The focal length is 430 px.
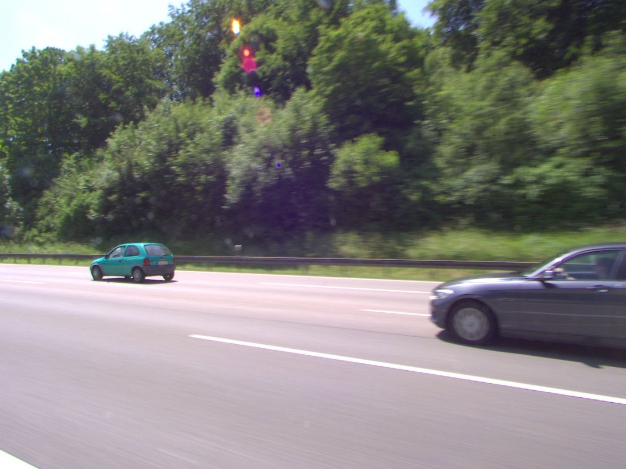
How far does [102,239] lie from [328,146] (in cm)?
2045

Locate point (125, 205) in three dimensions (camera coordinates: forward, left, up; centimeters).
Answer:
(3342, 1470, 219)

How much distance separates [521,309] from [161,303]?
7732mm

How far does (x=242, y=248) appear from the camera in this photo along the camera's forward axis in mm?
27125

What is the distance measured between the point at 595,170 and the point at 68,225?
127 feet

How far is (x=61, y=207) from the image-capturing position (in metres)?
40.6

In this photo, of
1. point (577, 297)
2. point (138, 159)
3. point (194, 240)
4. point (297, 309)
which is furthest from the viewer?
point (138, 159)

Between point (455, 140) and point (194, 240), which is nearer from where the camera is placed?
point (455, 140)

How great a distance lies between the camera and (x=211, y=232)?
30.1 m

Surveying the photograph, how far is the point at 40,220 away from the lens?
4186cm

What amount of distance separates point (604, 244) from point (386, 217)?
32.8 ft

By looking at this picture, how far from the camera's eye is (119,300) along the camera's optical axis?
10768 mm

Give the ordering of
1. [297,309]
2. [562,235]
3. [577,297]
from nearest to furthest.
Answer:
[577,297], [297,309], [562,235]

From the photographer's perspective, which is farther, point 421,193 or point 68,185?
point 68,185

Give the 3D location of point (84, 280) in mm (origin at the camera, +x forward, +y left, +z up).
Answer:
(16423, 8830, -1707)

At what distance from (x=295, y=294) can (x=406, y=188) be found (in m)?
14.0

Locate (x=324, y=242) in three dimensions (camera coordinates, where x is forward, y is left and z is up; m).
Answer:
(24.39, -0.62, -0.45)

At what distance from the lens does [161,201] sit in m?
32.1

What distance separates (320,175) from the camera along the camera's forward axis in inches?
1030

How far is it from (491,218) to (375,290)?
1109cm

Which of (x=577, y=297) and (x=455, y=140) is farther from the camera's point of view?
(x=455, y=140)

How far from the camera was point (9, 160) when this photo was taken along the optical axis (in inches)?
1991

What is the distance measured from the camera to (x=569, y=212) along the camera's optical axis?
20.0 meters
